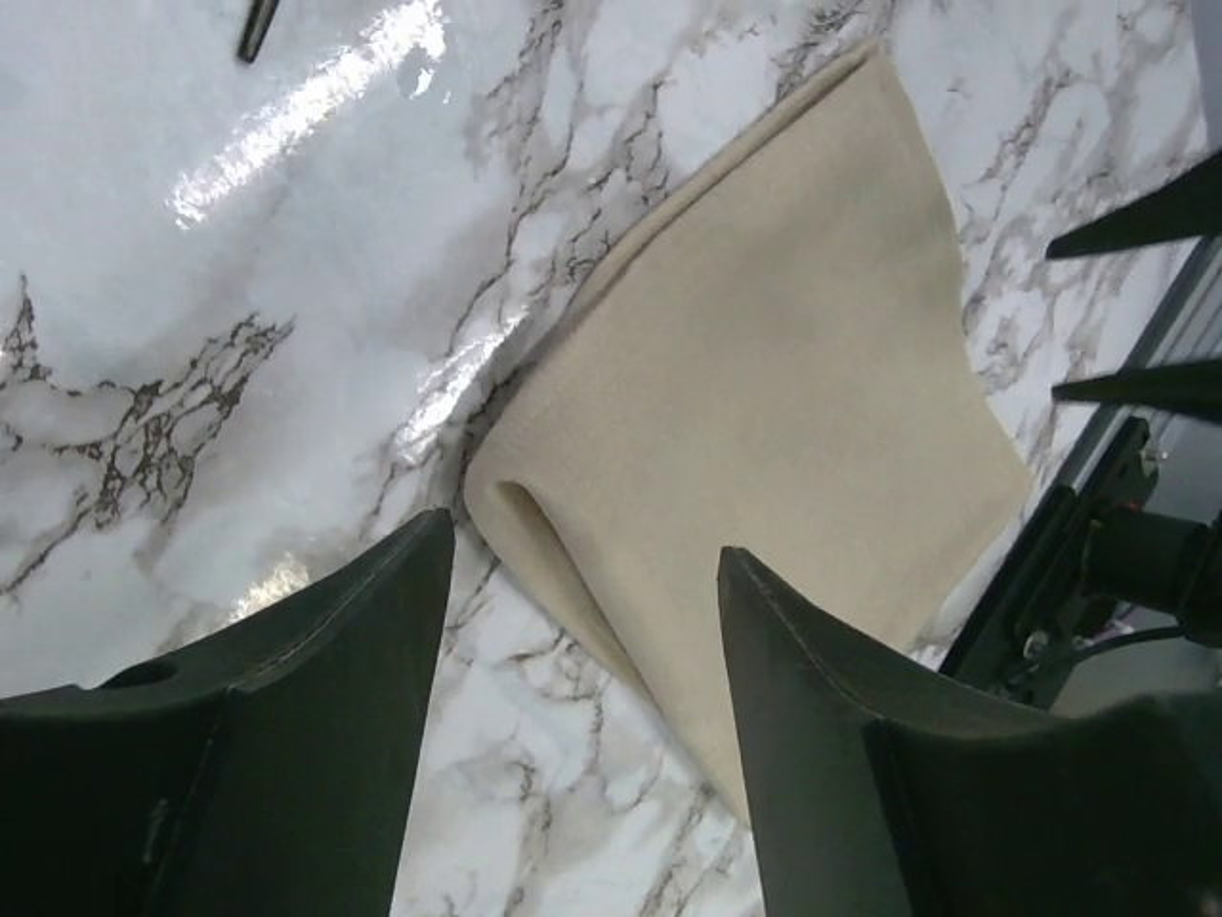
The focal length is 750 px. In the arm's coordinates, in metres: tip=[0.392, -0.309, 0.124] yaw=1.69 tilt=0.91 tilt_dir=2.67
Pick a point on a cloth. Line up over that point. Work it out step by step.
Cloth: at (760, 390)
Where the gripper would land: (407, 487)
Error right in the picture ≈ 0.152 m
Error up in the picture ≈ 0.024 m
Picture right, in the arm's axes = (cos(yaw), sin(yaw)) = (cos(1.69), sin(1.69)) = (-0.119, 0.993)
Picture up, in the arm's axes = (-sin(yaw), cos(yaw)) = (-0.993, -0.119)
Move = error right · picture right + error up · picture up = 0.152 · (-0.119, 0.993) + 0.024 · (-0.993, -0.119) = (-0.042, 0.148) m
Goal = tip + move = (0.392, -0.309) + (-0.042, 0.148) = (0.350, -0.161) m
Length of the move = √((-0.042)² + 0.148²) = 0.154 m
Lined up before moving (within 0.02 m)? 0.154 ≥ 0.02, so no
